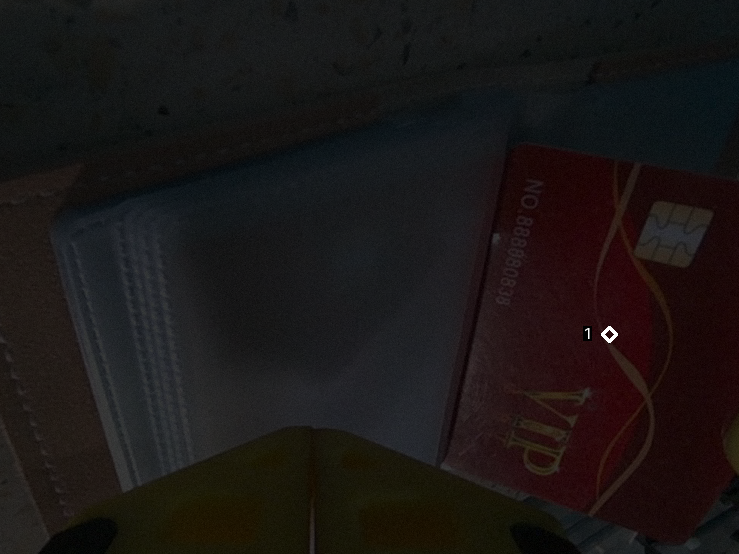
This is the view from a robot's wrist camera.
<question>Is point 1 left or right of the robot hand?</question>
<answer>right</answer>
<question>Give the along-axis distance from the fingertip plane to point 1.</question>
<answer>approximately 2.0 centimetres</answer>
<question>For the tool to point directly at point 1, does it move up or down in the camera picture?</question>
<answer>up</answer>
